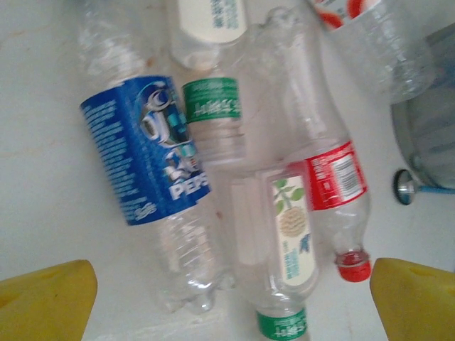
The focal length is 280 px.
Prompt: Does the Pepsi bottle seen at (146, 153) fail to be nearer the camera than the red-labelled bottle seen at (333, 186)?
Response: no

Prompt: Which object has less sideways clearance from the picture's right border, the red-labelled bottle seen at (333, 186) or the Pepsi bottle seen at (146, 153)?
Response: the red-labelled bottle

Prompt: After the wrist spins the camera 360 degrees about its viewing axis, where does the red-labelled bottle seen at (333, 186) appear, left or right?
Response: right

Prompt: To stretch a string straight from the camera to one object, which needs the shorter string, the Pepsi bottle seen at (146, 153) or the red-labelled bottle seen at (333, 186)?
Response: the Pepsi bottle

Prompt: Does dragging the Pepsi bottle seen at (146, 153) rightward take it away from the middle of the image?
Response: no

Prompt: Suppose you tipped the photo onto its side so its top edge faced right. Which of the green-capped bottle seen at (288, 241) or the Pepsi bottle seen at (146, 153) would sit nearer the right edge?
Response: the Pepsi bottle

